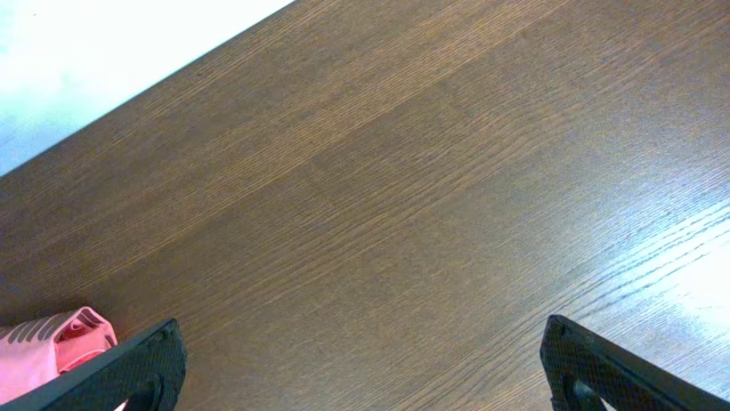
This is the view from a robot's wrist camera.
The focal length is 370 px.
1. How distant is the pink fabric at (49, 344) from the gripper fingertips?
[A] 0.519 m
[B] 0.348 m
[B] 0.348 m
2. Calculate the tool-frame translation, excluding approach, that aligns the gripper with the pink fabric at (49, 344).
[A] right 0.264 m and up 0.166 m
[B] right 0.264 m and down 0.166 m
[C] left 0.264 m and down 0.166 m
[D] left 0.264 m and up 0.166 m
[C] left 0.264 m and down 0.166 m
